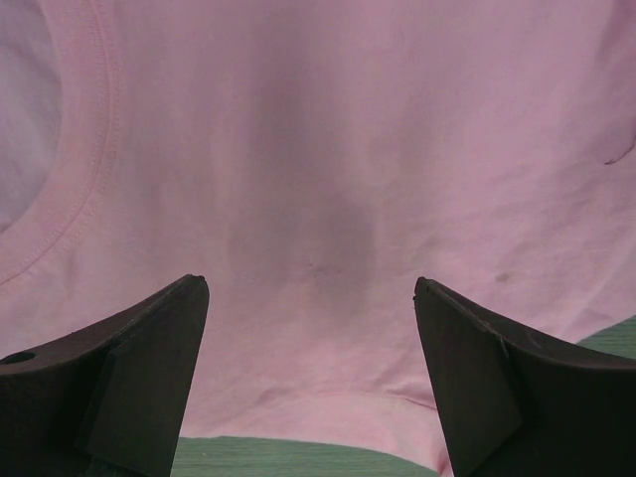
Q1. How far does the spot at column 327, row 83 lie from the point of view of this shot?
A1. 16.1 centimeters

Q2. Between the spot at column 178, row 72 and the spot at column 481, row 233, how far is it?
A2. 15.3 centimeters

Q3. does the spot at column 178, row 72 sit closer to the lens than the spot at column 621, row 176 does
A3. Yep

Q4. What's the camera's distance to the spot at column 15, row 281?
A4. 17.2 centimeters

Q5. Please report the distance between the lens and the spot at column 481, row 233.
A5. 18.9 centimeters

